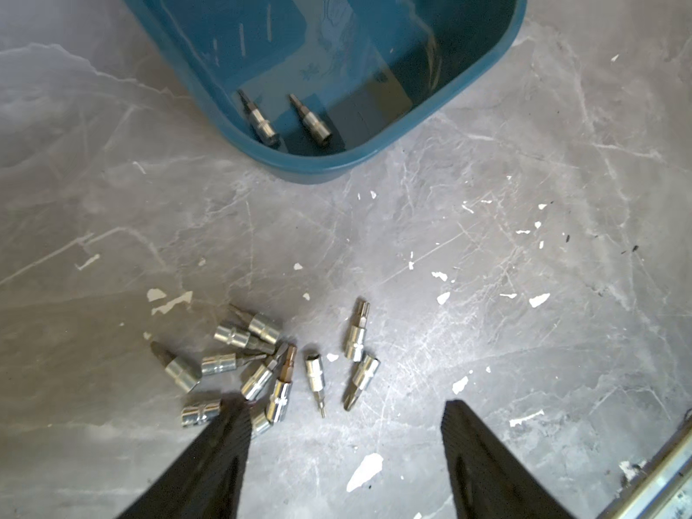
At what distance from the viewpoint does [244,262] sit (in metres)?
0.175

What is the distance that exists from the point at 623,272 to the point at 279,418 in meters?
0.262

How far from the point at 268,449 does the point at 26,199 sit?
19.0cm

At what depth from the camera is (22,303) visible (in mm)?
156

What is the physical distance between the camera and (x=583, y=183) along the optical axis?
21.6 centimetres

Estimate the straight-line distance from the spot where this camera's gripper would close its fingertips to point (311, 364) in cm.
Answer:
7.7

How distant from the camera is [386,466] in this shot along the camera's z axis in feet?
0.606

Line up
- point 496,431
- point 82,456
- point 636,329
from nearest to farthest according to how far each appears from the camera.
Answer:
point 82,456, point 496,431, point 636,329

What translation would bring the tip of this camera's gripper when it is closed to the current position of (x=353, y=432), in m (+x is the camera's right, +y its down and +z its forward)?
(0.006, 0.052, 0.085)

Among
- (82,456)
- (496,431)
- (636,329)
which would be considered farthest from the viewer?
(636,329)

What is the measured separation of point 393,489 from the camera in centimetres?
18.5

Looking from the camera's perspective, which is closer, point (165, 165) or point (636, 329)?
point (165, 165)

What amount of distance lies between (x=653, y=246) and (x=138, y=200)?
0.361 metres

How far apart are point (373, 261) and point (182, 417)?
0.449 ft

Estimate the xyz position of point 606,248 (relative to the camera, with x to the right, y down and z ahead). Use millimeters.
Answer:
(193, -8, 217)

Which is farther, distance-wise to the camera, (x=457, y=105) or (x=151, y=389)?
(x=457, y=105)

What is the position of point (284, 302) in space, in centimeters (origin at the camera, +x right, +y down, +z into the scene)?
(-3.8, 2.4, 17.8)

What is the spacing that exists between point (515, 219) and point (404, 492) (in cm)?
18.5

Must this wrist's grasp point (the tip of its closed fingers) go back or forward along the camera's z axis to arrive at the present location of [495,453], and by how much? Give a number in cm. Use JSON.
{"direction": "back", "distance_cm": 2.6}

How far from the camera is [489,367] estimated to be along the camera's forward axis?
0.650ft

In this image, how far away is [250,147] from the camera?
0.111m

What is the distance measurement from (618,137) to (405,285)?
202 mm

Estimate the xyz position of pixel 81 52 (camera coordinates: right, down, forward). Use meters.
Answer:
(-0.155, -0.113, 0.164)

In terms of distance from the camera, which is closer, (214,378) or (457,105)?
(214,378)

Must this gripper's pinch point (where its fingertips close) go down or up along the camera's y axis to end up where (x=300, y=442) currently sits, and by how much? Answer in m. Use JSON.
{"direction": "down", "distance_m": 0.055}

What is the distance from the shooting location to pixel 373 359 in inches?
6.99

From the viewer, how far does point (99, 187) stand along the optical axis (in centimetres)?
16.3
